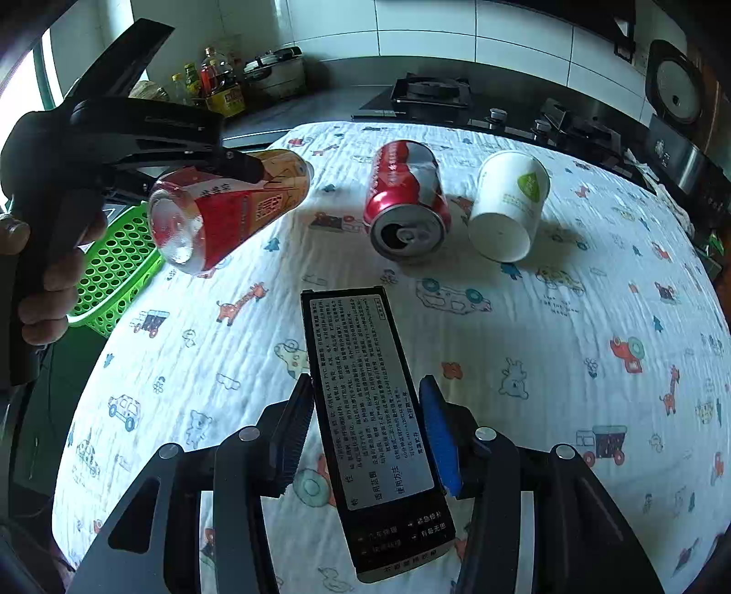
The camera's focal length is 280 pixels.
Depth-wise, which is further back, the long black box at (370, 411) or point (473, 308)? -> point (473, 308)
Please report the distance between the lens and the bottle at (229, 210). Roughly is fine. -> roughly 14 cm
How far away does point (518, 284) sit from the point where this was shot? Roughly is fine. -> roughly 20 cm
So how far away from us is point (182, 306) in this picture? Roughly is fine. -> roughly 21 cm
Judging from the image, how far is the bottle at (229, 210) from point (284, 422)? Roughly is fine. -> roughly 13 cm
